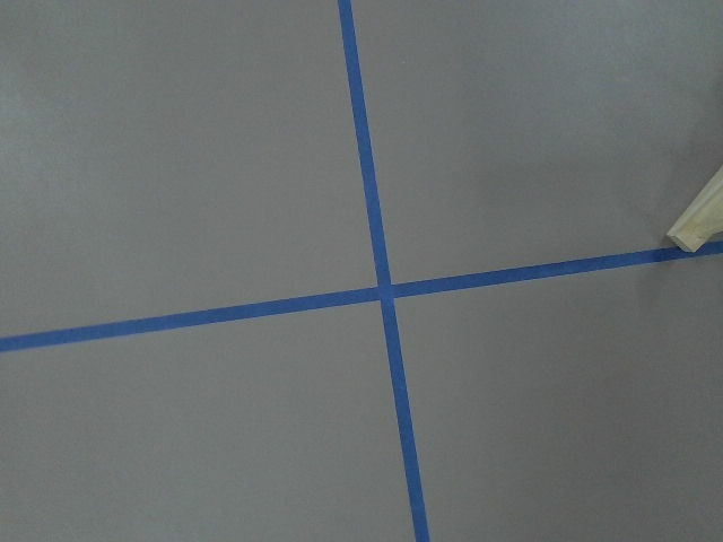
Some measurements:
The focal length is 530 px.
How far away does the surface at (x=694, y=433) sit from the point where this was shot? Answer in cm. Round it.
Close to 38 cm.
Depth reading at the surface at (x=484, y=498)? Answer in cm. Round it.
I'd say 37 cm.
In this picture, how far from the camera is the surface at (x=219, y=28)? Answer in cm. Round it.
Maybe 40 cm.
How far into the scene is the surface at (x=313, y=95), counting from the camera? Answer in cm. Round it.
Roughly 39 cm from the viewpoint.
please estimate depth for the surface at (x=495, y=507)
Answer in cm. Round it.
Close to 37 cm.
